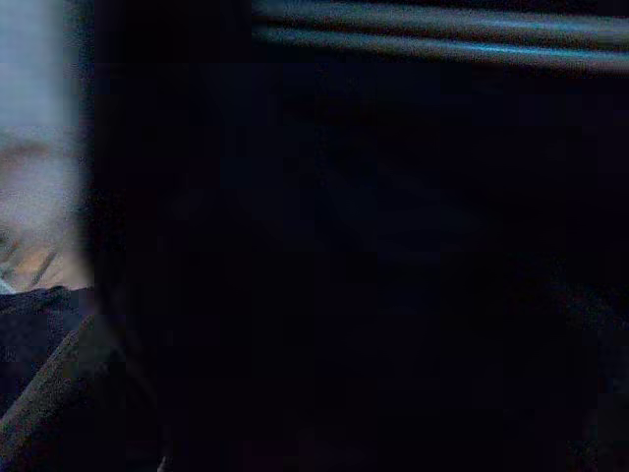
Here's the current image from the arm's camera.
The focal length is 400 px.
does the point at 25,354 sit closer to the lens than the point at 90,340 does Nope.
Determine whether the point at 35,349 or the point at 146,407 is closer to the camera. Closer: the point at 146,407
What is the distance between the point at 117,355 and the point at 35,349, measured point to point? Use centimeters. roughly 37.2 cm
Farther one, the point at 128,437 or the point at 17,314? The point at 17,314 is deeper.
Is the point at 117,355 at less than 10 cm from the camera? Yep.
